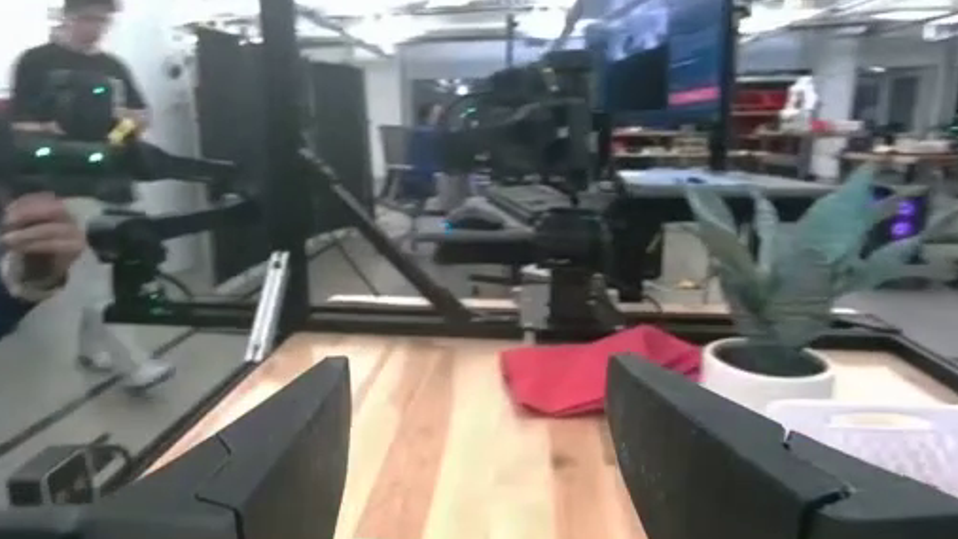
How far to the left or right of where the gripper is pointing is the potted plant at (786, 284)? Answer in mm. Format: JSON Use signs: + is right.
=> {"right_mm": 261}
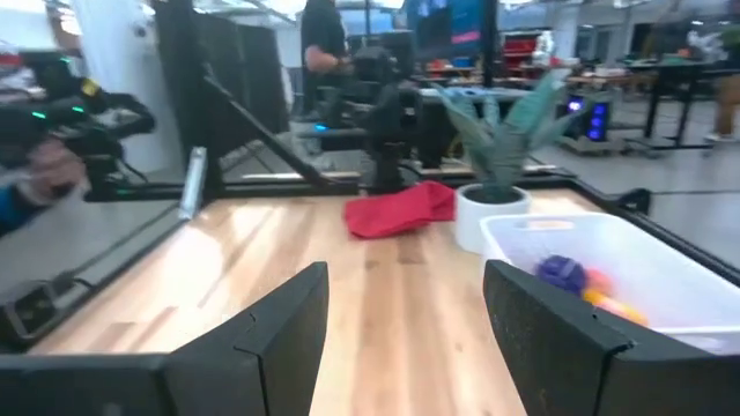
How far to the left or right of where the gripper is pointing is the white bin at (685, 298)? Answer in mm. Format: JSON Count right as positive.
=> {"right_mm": 252}
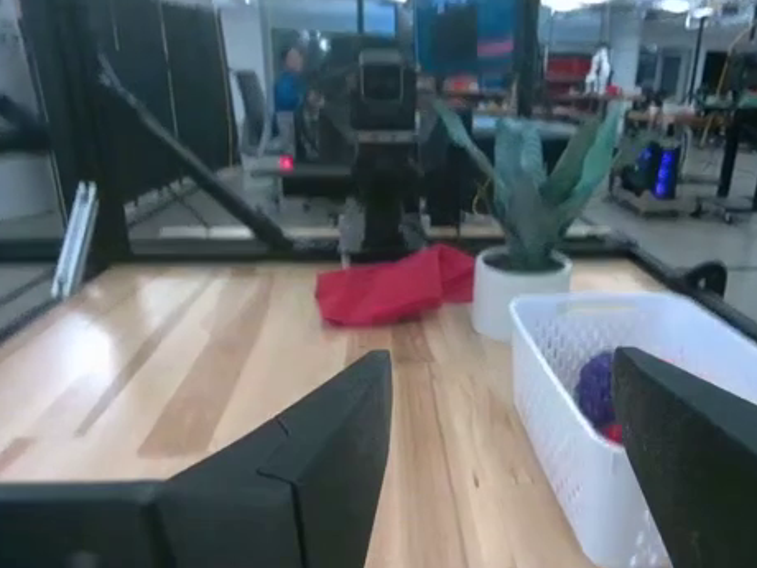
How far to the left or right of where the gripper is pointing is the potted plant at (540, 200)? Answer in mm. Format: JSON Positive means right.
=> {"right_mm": 68}
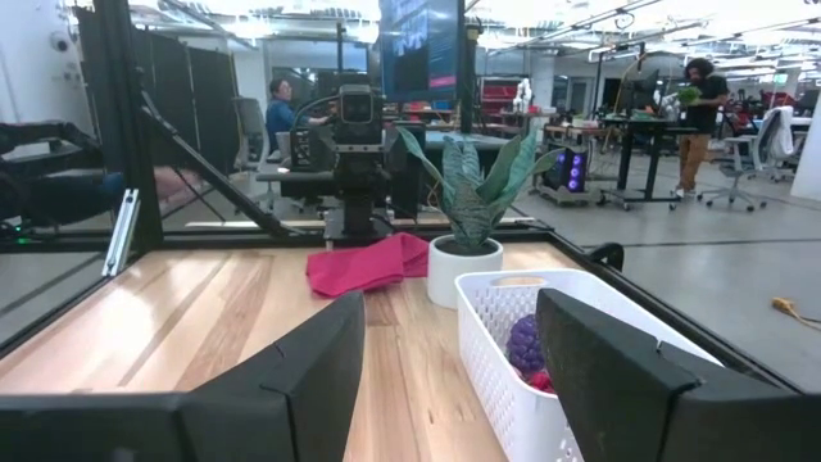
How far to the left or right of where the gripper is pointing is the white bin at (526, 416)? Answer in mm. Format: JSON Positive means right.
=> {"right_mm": 62}
